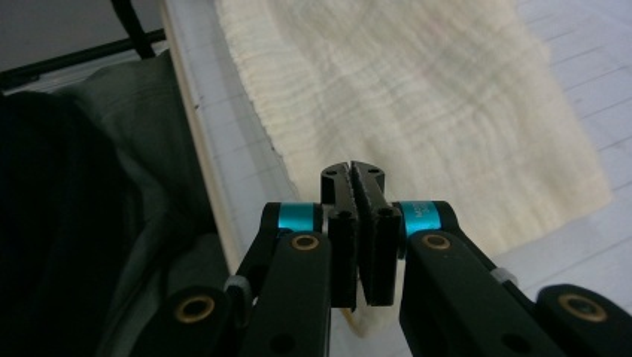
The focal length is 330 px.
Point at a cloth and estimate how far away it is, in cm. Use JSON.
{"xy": [404, 85], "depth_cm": 18.8}
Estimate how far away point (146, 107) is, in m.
0.303
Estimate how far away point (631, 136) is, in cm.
16.2
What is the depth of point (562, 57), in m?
0.194
